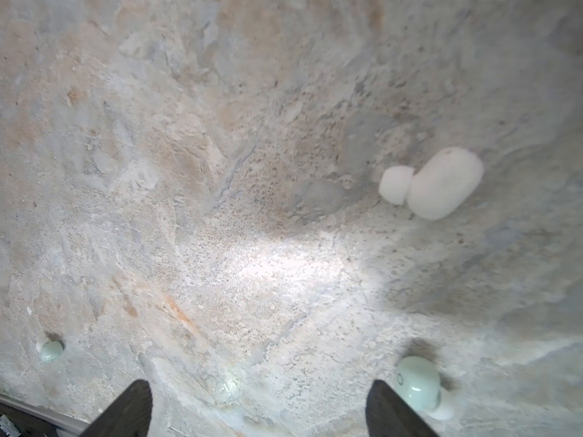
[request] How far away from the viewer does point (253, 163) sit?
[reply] Approximately 11.9cm.
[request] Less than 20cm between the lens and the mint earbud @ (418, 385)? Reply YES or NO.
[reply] YES.
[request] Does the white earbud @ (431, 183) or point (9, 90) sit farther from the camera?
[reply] Point (9, 90).
